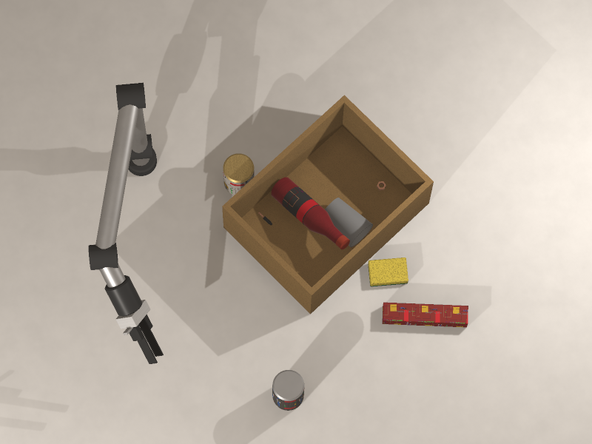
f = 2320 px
**Question:** How far does the camera sit from the cup @ <348, 221>? Reply in plain English.
**Answer:** 5.5 metres from the camera.

**Question:** For a 0.035 metres opening, is the cup @ <348, 221> narrow enough?
**Answer:** No

**Question:** How far does the camera sit from the box @ <425, 314>? Reply in plain English.
**Answer:** 5.5 metres, roughly.

**Question:** Determine whether the can @ <237, 172> is wider than 0.16 metres.
**Answer:** No

